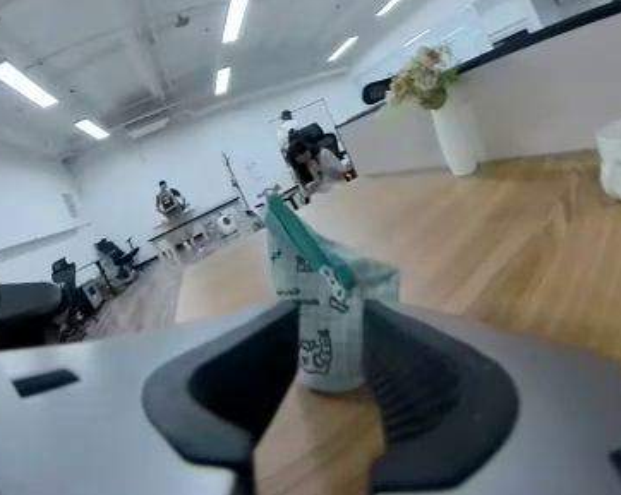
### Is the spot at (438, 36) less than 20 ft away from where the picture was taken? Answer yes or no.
yes

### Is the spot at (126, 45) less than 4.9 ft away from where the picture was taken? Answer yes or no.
no

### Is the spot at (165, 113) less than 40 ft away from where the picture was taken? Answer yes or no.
yes

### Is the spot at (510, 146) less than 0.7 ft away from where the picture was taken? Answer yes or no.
no

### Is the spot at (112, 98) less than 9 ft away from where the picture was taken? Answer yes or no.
no

